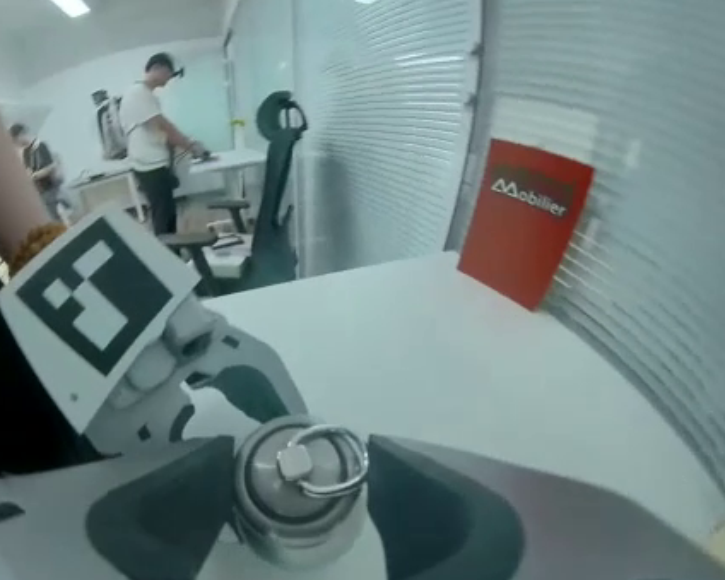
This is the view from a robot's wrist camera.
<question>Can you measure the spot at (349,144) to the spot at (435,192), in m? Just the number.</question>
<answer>0.450</answer>
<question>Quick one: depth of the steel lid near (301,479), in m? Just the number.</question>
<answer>0.083</answer>
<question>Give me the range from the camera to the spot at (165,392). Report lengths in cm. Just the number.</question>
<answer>10.6</answer>
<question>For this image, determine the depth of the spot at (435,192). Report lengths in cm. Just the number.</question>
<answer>64.4</answer>
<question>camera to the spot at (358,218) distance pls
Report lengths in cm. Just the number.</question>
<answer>99.4</answer>
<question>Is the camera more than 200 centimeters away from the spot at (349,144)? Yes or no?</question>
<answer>no</answer>
